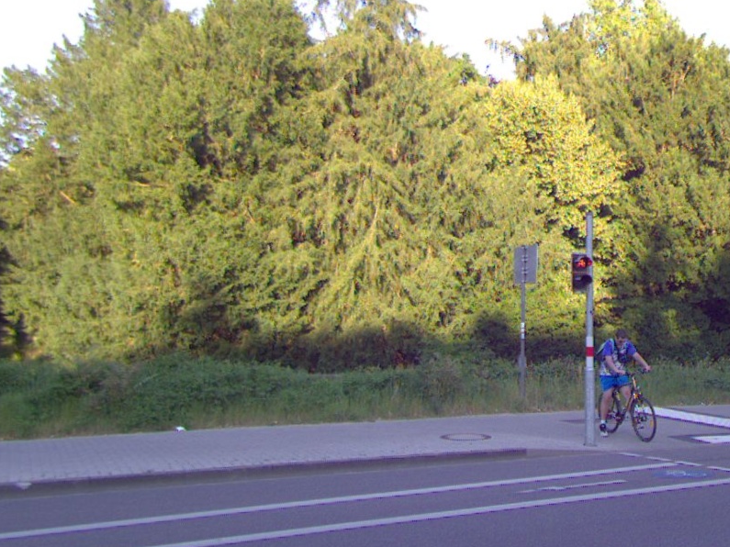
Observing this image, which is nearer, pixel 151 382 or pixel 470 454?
pixel 470 454

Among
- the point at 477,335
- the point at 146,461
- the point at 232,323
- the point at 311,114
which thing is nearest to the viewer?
the point at 146,461

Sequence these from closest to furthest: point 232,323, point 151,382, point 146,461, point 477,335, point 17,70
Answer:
point 146,461
point 151,382
point 477,335
point 232,323
point 17,70

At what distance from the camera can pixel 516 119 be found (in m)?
39.1

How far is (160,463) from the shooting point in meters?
11.2

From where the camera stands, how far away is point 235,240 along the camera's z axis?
34.0 metres

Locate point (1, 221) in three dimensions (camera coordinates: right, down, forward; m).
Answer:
(-15.12, -2.05, 42.60)

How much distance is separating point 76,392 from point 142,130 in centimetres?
2023

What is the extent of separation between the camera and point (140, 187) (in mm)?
34698

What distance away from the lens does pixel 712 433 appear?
13681 millimetres

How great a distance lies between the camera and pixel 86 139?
35740mm

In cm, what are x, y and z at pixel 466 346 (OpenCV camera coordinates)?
(372, 255, 3285)

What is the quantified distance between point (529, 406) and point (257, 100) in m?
22.6

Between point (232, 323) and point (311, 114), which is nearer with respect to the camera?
point (311, 114)

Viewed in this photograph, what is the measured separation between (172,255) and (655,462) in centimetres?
2389

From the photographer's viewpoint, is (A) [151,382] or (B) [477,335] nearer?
(A) [151,382]

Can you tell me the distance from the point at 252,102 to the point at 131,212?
5.85 metres

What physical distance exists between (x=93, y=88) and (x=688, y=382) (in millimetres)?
29084

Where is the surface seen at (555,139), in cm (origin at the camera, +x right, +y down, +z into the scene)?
(819, -561, 3840)

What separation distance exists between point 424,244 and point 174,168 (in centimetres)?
936

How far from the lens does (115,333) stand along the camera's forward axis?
3477 cm

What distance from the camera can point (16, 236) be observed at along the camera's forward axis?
41.1m

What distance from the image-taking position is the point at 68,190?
44.8m
